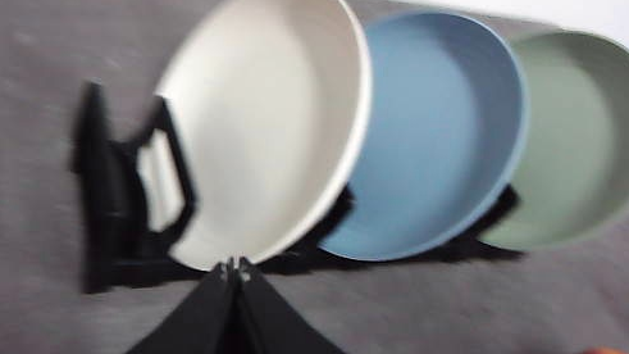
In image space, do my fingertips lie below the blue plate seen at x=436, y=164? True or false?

true

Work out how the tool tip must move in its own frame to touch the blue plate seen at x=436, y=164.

right by 14.7cm, down by 8.0cm, forward by 28.1cm

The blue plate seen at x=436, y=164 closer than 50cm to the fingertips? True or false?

true

